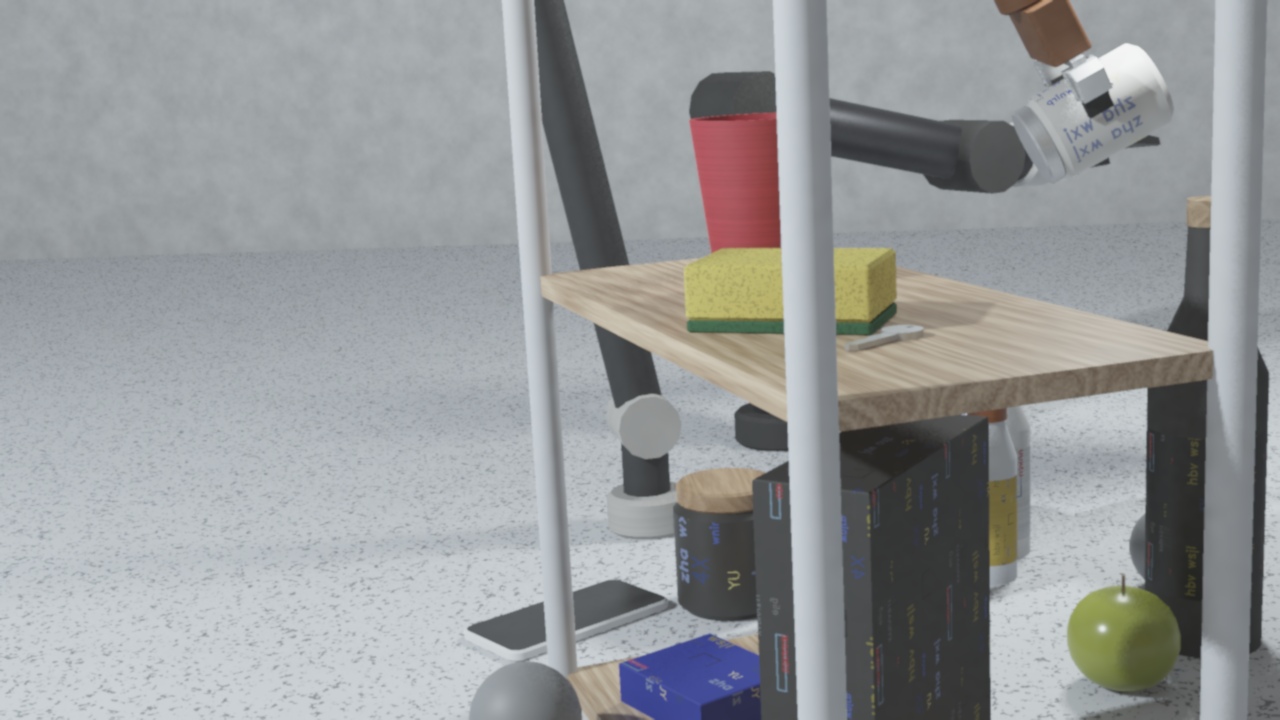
Measured in 3D, the distance from the sponge near (756, 291) to the phone near (590, 616) is 18.3 inches.
A string stretched from the box near (694, 681) to the jar near (716, 544) would measure 7.6 inches.
The distance separating point (725, 335) and point (633, 597) is roughly 18.5 inches.
